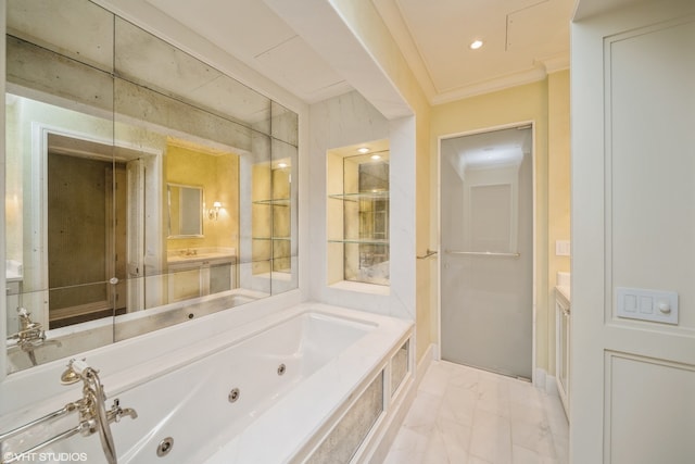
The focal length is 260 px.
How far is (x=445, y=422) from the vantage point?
1.75m

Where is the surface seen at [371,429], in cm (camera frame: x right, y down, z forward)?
(13, 108, 140)

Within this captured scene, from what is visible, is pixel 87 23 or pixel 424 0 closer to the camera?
pixel 87 23

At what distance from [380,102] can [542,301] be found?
79.8 inches

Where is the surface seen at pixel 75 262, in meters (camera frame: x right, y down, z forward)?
(-1.22, 0.14, 1.15)

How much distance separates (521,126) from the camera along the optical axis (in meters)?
2.18

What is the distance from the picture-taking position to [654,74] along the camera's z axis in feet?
3.04

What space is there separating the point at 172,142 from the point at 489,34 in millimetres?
2156

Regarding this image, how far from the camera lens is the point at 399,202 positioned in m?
2.06

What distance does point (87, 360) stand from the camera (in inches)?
44.6

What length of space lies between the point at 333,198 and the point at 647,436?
2226 mm

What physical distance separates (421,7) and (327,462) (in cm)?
234

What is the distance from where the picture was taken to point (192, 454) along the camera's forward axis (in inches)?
51.4

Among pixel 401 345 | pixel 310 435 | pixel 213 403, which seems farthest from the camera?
pixel 401 345

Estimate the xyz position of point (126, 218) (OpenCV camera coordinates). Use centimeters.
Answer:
(-113, -7, 130)

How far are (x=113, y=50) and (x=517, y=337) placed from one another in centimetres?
334

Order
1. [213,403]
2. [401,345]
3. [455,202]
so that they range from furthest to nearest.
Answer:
[455,202], [401,345], [213,403]

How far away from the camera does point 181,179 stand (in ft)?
5.13

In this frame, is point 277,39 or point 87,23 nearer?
point 87,23

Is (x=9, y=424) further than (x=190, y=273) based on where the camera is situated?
No

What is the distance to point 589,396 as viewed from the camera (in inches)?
39.8

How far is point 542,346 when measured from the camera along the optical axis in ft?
6.89

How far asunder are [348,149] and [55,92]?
1.79 metres
